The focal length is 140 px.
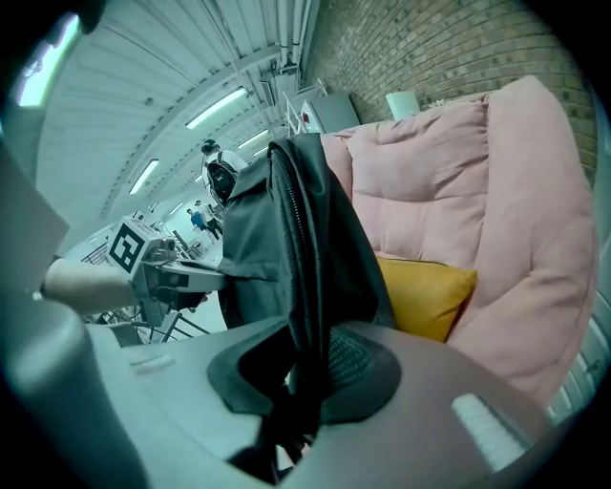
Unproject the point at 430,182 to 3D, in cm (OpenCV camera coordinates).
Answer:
(25.1, -12.3, 22.2)

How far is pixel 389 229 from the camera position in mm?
339

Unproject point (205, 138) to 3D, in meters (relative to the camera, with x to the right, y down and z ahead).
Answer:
(-2.674, -2.867, 2.889)

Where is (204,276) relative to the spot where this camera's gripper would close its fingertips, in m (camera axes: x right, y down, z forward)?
(-0.135, -0.007, 0.071)

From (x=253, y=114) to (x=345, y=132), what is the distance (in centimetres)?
421.9

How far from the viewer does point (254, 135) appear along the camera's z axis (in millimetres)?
3747

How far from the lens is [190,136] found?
2.381 meters

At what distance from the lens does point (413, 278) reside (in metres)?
0.195

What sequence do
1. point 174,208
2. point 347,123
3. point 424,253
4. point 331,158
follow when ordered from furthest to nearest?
point 174,208 > point 347,123 > point 331,158 > point 424,253

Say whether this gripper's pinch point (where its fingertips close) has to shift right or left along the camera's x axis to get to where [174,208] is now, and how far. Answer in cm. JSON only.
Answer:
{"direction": "left", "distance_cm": 419.6}

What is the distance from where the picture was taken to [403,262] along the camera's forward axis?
229 millimetres

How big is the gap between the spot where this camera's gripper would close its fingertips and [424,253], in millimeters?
305

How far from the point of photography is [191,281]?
16.7cm

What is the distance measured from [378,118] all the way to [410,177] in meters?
1.655

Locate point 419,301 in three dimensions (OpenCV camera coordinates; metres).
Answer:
(0.167, 0.083, 0.170)

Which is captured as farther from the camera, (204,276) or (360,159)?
(360,159)

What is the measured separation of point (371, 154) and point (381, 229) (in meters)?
0.199

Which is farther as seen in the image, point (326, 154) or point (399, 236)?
point (326, 154)

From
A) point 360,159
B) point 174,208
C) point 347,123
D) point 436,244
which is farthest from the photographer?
point 174,208

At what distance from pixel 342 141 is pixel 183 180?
5024 mm

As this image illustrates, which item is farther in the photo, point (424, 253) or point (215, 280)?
point (424, 253)

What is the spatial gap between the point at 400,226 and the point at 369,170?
0.165m

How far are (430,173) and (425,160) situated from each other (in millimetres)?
26

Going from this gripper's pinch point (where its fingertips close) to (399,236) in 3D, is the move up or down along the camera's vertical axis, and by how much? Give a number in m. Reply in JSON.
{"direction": "up", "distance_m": 0.072}

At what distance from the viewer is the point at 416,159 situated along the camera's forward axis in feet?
0.734

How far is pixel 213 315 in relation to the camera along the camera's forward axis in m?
1.404

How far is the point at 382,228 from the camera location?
1.174 ft
